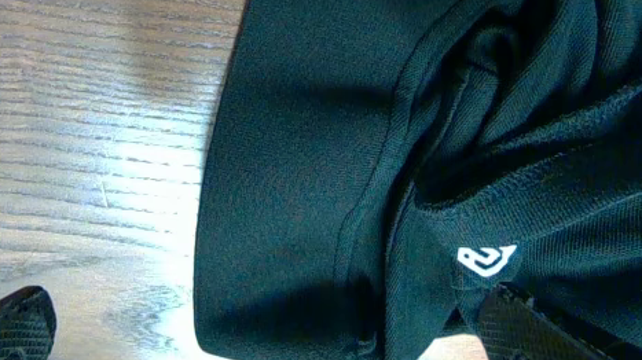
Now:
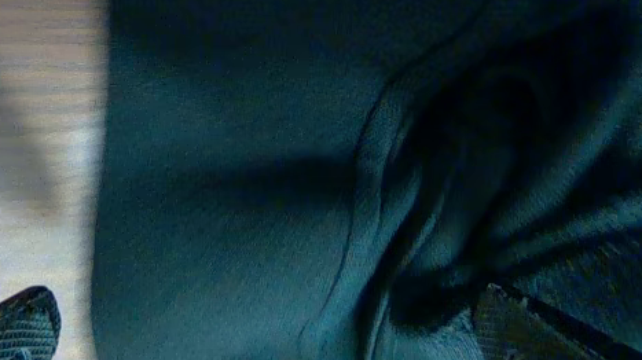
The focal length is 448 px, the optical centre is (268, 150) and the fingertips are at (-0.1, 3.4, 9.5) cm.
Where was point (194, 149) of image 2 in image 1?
[284, 72]
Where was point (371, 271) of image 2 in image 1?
[400, 165]
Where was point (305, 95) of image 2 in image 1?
[367, 42]
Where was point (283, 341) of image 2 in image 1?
[329, 228]
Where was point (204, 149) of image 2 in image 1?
[291, 73]
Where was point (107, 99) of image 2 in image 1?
[239, 33]
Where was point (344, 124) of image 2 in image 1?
[390, 65]
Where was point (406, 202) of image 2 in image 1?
[427, 118]
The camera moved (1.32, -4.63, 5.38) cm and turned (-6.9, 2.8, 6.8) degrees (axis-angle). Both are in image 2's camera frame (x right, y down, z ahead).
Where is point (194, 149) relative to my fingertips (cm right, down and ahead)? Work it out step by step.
Match in image 1: (284, 72)
Lens distortion: small
With the camera's turn undone = (284, 72) rotated by (6.9, -2.8, -6.8) degrees = (249, 15)
Parallax in y = 15 - 149 = -134 px
Pixels from centre = 15 - 150 = -135 px
Depth = (focal length × move down - pixels from centre × move ahead) / parallax = (448 × (-4.63) - (-135) × 5.38) / (-134) = (-2074.24 - (-726.3)) / (-134) = -1347.94 / (-134) = 10.1 cm
Right of the camera = (x - centre x) × depth / focal length = (194 - 268) × 10.1 / 448 = -1.7 cm
Down from the camera = (y - centre y) × depth / focal length = (149 - 150) × 10.1 / 448 = 0.0 cm
From the fingertips = (right, down, depth) - fingertips = (-1.7, 0.0, 10.1) - (-0.1, 3.4, 9.5) = (-1.6, -3.4, 0.6) cm
Between the fingers? no
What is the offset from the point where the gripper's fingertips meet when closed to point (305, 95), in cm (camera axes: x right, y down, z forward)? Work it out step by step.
Match in image 1: (367, 42)
Lens distortion: small
With the camera's turn undone = (367, 42) rotated by (6.9, -2.8, -6.8) degrees = (331, -26)
Parallax in y = -26 - 95 = -121 px
Pixels from centre = -26 - 150 = -176 px
Depth = (focal length × move down - pixels from centre × move ahead) / parallax = (448 × (-4.63) - (-176) × 5.38) / (-121) = (-2074.24 - (-946.88)) / (-121) = -1127.36 / (-121) = 9.3 cm
Right of the camera = (x - centre x) × depth / focal length = (305 - 268) × 9.3 / 448 = 0.8 cm
Down from the camera = (y - centre y) × depth / focal length = (95 - 150) × 9.3 / 448 = -1.1 cm
From the fingertips = (right, down, depth) - fingertips = (0.8, -1.1, 9.3) - (-0.1, 3.4, 9.5) = (0.9, -4.5, -0.2) cm
Between the fingers? no
